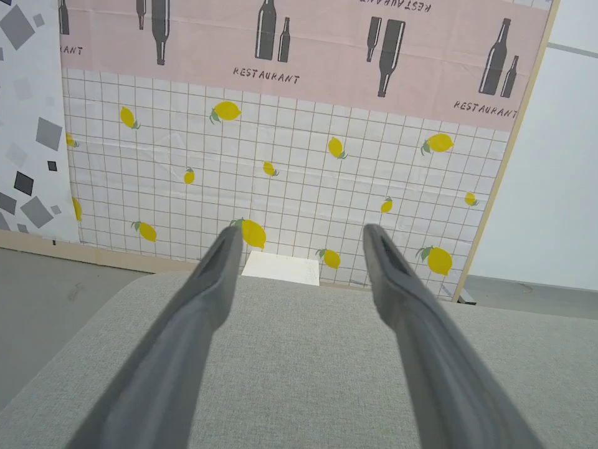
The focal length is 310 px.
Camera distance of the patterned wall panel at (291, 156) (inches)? 34.7
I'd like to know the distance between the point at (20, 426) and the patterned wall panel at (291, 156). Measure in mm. 771
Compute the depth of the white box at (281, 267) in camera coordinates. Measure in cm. 93.0
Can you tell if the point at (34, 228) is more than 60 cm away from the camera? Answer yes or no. Yes
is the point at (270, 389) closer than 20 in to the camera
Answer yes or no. Yes
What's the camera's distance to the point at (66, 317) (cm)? 84.2
